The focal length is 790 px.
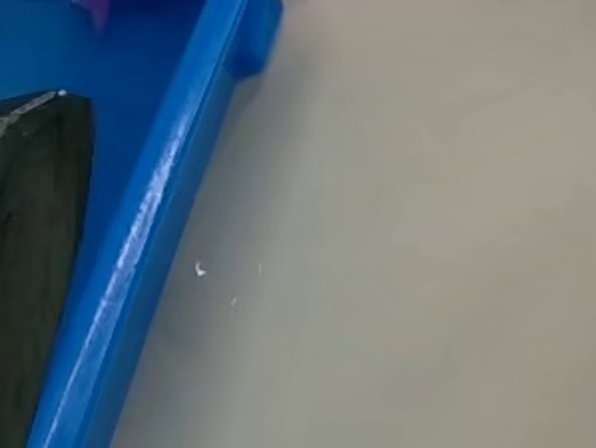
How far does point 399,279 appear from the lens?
0.238m

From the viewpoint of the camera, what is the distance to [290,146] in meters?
0.260

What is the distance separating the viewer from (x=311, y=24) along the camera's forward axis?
0.289 metres

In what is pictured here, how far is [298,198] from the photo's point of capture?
251 millimetres

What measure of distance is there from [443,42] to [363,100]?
0.147ft

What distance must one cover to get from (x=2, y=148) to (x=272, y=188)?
182 mm

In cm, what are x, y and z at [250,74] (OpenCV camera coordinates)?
(-1.6, -5.1, 26.4)

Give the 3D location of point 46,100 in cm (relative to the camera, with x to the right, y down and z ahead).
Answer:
(-2.7, -1.3, 8.4)

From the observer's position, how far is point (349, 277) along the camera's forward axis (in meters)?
0.237

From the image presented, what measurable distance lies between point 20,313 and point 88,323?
7.9 centimetres

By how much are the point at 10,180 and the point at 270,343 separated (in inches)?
6.30

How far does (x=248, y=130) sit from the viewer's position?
0.858 ft

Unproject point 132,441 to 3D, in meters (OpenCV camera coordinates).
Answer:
(-0.042, 0.055, 0.206)

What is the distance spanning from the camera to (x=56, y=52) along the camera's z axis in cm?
25.4

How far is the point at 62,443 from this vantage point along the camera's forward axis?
139 millimetres

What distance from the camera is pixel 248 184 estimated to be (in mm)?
252
